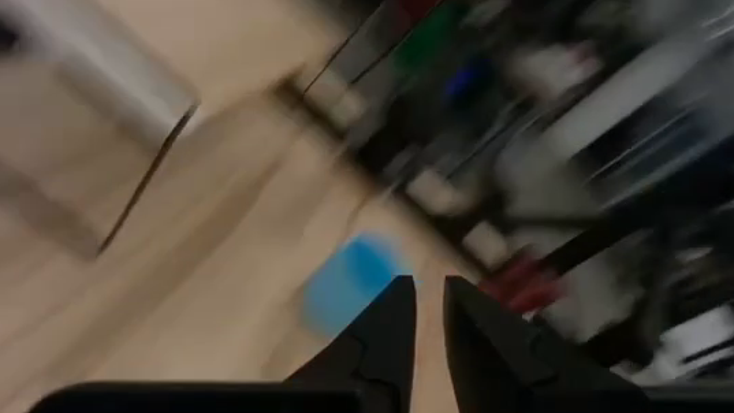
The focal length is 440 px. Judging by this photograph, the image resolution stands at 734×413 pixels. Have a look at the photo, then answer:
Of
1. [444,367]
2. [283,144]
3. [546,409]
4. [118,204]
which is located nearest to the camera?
[546,409]

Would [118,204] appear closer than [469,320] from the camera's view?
No

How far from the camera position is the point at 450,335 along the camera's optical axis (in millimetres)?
94

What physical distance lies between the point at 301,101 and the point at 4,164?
0.445 metres

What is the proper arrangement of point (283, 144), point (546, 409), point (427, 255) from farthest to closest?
point (427, 255), point (283, 144), point (546, 409)

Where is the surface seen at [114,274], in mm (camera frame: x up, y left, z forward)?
(-56, 209, 375)

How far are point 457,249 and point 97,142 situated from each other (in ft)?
1.880

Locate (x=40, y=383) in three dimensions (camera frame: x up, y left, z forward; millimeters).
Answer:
(-117, 215, 298)

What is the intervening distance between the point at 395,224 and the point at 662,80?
3.485 metres

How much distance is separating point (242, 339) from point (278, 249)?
0.412 ft

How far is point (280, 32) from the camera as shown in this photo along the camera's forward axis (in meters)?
0.504

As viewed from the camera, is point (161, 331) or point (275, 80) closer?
point (161, 331)

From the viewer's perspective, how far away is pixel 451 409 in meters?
0.536

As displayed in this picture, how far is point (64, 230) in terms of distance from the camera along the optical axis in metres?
0.372

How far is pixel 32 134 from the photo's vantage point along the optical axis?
1.336 ft

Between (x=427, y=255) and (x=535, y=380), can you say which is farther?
(x=427, y=255)

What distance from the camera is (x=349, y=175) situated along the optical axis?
710 mm

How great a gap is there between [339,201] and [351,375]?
592 millimetres

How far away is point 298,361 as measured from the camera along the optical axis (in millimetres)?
436

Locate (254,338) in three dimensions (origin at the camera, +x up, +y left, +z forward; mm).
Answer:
(-126, 106, 422)

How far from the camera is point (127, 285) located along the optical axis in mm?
377

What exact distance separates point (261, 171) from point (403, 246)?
0.249m

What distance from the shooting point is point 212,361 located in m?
0.382
